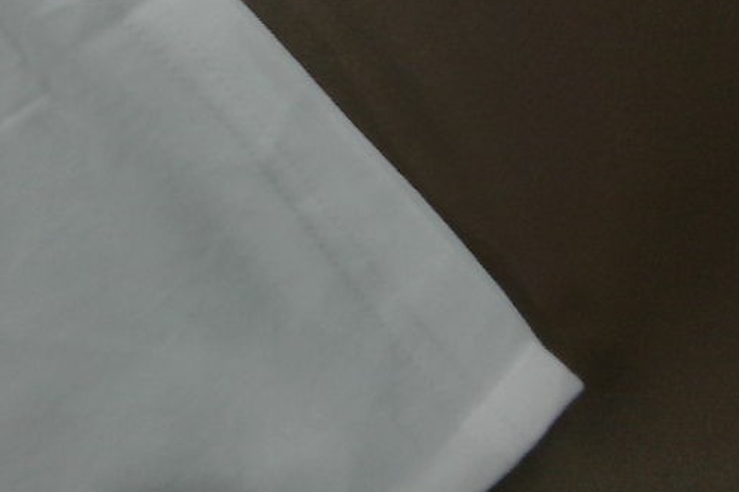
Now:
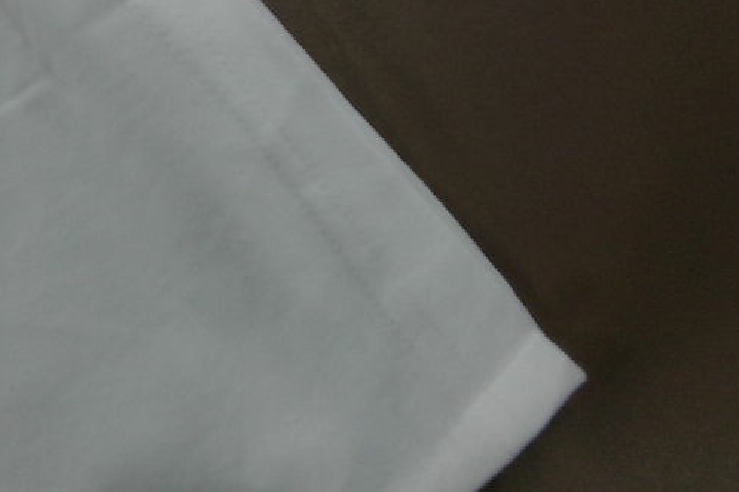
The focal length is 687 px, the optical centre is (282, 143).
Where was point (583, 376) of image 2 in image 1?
[580, 386]
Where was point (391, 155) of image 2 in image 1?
[388, 168]
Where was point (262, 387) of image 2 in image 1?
[262, 399]
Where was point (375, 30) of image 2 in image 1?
[370, 43]
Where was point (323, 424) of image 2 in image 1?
[323, 435]
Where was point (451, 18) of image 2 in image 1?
[446, 31]
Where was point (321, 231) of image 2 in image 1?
[319, 244]
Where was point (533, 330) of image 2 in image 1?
[530, 341]
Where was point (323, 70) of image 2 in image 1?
[319, 84]
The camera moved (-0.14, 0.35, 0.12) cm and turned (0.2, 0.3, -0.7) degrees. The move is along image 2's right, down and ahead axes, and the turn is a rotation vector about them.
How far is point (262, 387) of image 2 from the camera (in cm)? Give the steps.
In image 1: (262, 399)
Lens distortion: small
Corrected for the turn = (262, 399) rotated by (-0.2, -0.3, 0.7) degrees = (255, 401)
Disparity in y = 401 - 387 = 14 px
Pixels from centre = 401 - 143 = 258 px
Depth = (focal length * move down - pixels from centre * move ahead) / disparity = (687 * 0.35 - 258 * 0.12) / 14 = (240.45 - 30.96) / 14 = 209.49 / 14 = 15.0 cm
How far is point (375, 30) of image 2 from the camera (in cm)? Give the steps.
In image 1: (370, 43)
Lens distortion: small
Corrected for the turn = (370, 43) rotated by (-0.2, -0.3, 0.7) degrees = (368, 47)
Disparity in y = 47 - 30 = 17 px
Pixels from centre = 47 - 143 = -96 px
Depth = (focal length * move down - pixels from centre * move ahead) / disparity = (687 * 0.35 - (-96) * 0.12) / 17 = (240.45 - (-11.52)) / 17 = 251.97 / 17 = 14.8 cm
